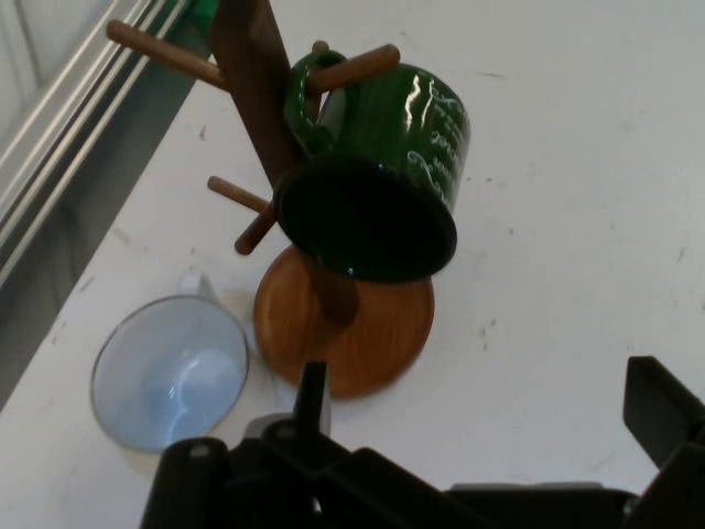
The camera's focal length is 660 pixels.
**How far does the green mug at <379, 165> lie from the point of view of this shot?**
roughly 29 cm

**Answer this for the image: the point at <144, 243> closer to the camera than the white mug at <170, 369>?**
no

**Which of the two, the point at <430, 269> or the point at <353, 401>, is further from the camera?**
the point at <353, 401>

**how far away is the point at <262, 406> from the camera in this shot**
roughly 49 cm

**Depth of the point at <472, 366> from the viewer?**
roughly 51 cm

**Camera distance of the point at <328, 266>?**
roughly 36 cm

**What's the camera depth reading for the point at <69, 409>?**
roughly 55 cm

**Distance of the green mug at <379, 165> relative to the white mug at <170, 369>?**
roughly 32 cm

